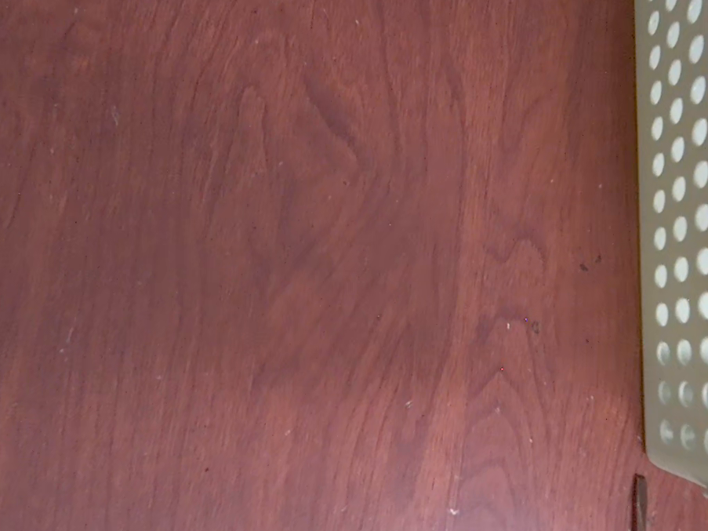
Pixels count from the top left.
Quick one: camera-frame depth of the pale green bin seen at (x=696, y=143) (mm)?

171mm

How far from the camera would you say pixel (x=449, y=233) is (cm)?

22.3cm

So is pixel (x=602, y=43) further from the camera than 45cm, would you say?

Nope

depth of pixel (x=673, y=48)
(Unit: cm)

19.1cm

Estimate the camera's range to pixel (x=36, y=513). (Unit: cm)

21.2cm

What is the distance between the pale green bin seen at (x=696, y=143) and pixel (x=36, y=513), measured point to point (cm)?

26.5cm

